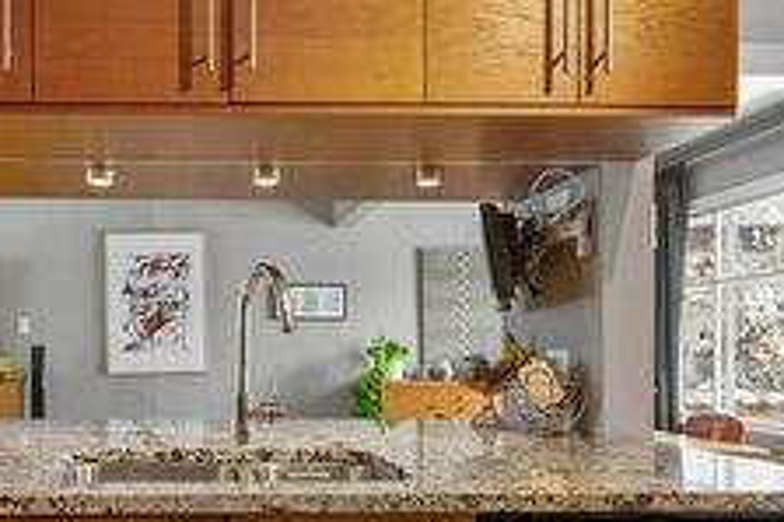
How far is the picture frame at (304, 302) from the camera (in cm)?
493.4
